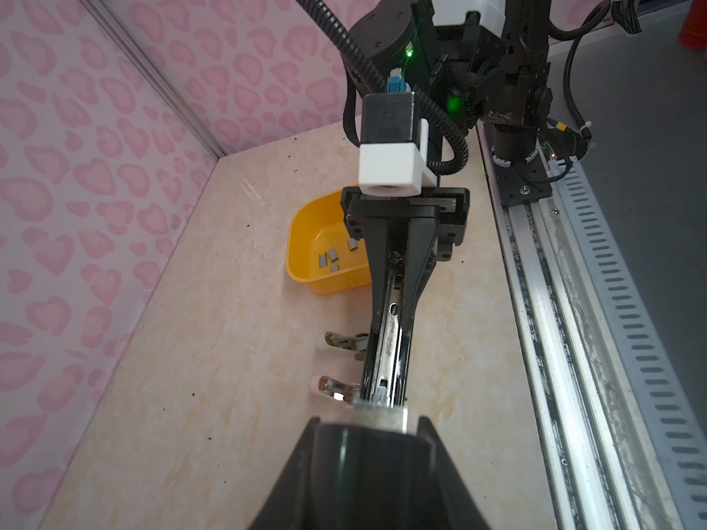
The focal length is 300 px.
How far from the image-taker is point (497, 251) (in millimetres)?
417

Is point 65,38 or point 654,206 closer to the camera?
point 654,206

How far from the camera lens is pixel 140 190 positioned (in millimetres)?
715

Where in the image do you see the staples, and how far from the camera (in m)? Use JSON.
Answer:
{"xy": [332, 254], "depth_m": 0.522}

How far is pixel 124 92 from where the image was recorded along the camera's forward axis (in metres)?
0.708

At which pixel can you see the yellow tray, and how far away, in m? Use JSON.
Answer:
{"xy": [303, 239], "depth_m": 0.531}

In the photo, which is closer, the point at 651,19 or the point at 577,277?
the point at 577,277

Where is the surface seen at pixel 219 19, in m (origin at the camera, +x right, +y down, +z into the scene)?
(-0.296, -0.510, 0.671)

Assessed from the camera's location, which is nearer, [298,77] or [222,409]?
[222,409]

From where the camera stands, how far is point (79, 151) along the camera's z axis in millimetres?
615

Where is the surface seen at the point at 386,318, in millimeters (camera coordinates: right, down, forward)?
(24, 35, 211)

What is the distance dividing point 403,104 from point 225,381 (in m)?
0.474

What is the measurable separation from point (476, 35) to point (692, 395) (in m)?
0.368

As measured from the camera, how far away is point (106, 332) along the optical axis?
618 millimetres

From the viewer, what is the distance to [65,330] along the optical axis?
1.837ft

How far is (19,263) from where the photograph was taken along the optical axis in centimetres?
51.7

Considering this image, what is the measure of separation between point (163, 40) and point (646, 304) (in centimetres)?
101.7

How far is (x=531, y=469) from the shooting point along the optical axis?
287mm

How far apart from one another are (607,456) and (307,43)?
33.24 inches
